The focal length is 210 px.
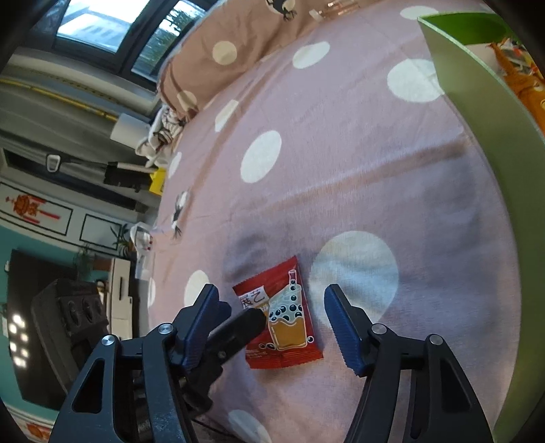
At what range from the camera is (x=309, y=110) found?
0.685 ft

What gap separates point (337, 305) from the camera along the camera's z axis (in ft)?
0.321

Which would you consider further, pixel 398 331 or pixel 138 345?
pixel 398 331

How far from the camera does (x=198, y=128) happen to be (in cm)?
44.2

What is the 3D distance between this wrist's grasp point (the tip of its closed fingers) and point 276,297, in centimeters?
3.1

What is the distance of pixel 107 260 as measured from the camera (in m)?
1.694

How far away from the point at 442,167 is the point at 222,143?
31.4 centimetres

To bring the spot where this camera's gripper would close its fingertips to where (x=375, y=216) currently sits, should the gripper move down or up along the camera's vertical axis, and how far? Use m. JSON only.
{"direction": "up", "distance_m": 0.048}

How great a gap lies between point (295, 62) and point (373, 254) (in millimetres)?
317

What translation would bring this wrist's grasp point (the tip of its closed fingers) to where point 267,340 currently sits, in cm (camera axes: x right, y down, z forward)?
(-0.4, 4.1, 1.1)

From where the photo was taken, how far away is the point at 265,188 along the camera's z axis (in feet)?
0.735

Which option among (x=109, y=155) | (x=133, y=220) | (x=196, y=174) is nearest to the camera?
(x=196, y=174)

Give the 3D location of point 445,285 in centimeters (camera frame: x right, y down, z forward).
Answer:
(10.3, 3.1, 9.0)

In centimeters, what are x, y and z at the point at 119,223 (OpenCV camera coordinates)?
(-174.1, -11.0, 195.4)

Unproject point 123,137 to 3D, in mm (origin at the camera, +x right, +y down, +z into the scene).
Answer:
(-793, -517, 838)

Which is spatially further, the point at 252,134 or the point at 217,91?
the point at 217,91

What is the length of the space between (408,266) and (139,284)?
226.3cm

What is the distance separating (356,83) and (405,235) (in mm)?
172

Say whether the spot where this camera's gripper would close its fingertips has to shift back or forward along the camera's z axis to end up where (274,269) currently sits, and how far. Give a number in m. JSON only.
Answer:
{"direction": "forward", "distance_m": 0.042}

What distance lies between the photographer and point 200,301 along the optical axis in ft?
0.324

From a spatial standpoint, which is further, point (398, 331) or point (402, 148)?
point (402, 148)

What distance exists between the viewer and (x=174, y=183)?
1.412 ft

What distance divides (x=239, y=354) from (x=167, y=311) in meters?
0.191

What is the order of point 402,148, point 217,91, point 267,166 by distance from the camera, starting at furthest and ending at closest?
point 217,91 → point 267,166 → point 402,148

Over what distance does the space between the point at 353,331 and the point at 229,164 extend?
0.898ft

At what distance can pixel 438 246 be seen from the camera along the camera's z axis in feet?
0.325

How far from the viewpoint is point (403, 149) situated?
128 mm
